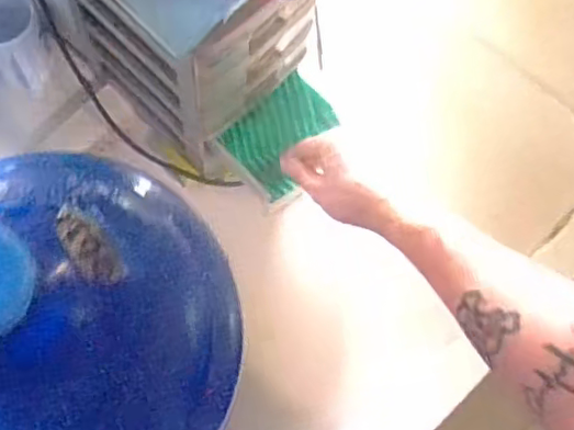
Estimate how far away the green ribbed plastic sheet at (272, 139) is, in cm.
73.9
